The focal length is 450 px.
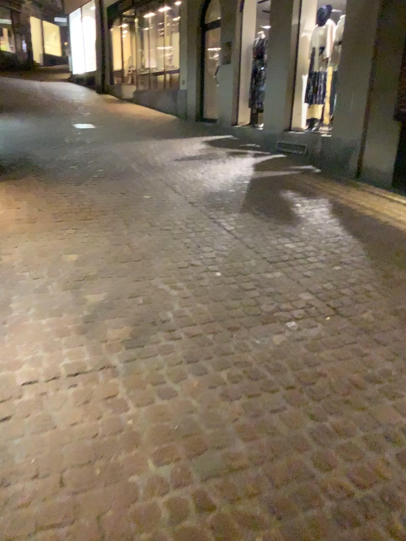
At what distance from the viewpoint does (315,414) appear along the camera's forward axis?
1.90 meters

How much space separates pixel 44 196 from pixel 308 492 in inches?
153

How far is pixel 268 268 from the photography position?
327 cm

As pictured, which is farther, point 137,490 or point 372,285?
point 372,285

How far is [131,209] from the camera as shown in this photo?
14.2 feet

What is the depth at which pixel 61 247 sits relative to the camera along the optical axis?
3.36m

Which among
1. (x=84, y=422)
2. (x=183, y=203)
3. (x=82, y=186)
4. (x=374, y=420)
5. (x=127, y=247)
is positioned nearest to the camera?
(x=84, y=422)

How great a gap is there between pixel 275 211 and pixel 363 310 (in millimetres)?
1936

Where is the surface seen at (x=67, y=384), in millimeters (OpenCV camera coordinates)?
(-592, 528, 1970)

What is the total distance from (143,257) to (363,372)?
1733 millimetres

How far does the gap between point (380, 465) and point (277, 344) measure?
0.82 meters

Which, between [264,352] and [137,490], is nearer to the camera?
[137,490]

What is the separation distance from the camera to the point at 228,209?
4484 millimetres

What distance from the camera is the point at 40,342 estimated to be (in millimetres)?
2248

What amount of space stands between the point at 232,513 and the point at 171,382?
68 cm

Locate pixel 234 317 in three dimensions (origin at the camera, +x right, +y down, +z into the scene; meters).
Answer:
(0.19, 0.30, 2.60)

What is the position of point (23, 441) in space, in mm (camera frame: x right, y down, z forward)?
(-665, 658, 1664)

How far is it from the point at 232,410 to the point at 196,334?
0.60 m

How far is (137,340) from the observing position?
2324mm

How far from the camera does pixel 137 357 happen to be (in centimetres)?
219

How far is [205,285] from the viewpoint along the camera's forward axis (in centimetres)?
294

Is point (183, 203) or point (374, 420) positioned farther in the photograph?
point (183, 203)

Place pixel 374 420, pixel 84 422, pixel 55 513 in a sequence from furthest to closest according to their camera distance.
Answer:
pixel 374 420 > pixel 84 422 > pixel 55 513
